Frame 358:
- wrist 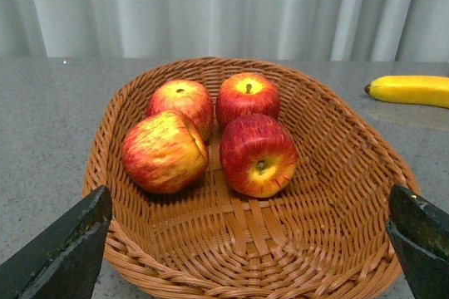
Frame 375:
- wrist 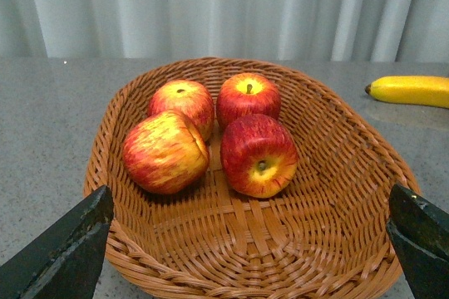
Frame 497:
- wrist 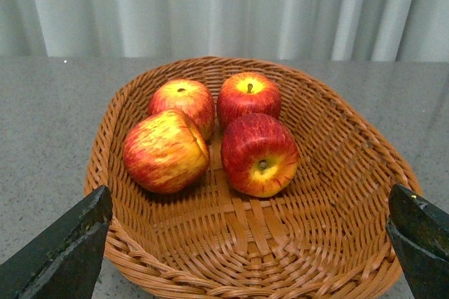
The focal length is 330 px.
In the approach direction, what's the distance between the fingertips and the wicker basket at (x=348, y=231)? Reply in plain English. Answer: 10.0 cm.
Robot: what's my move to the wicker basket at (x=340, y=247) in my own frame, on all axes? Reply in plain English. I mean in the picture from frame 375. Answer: The wicker basket at (x=340, y=247) is 8.4 cm right, 13.5 cm down and 8.6 cm forward.
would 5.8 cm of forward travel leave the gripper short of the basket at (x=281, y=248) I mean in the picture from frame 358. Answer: Yep
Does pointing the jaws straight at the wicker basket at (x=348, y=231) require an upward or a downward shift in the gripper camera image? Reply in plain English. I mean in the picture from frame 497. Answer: That's a move down.
